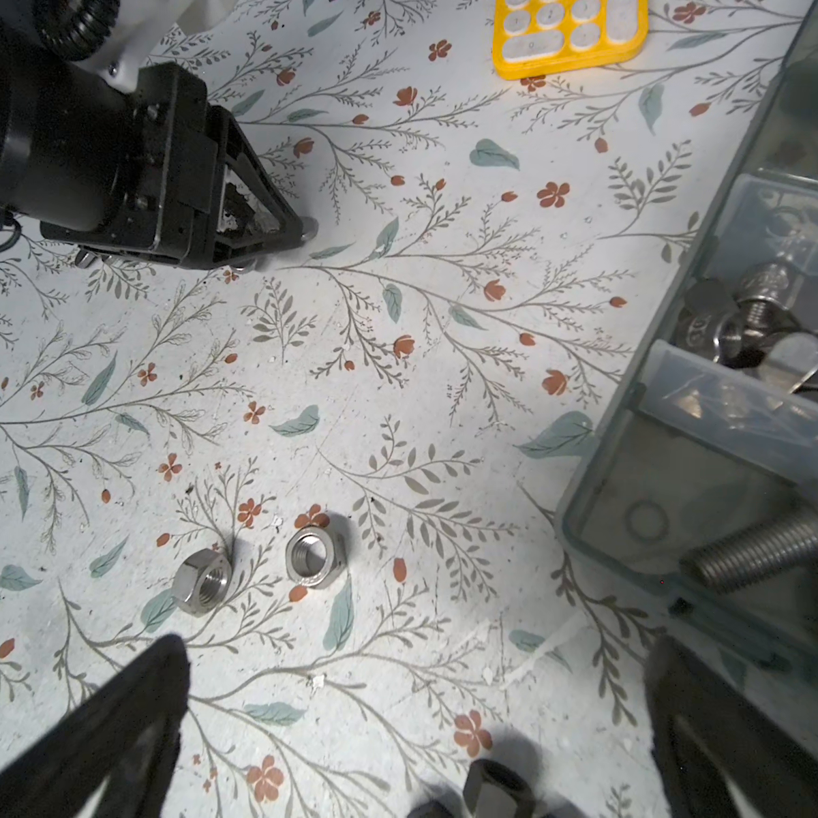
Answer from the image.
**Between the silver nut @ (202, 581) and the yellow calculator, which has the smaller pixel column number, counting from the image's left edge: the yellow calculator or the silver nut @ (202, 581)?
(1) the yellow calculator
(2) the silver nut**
2

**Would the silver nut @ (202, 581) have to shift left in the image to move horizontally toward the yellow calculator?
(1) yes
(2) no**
2

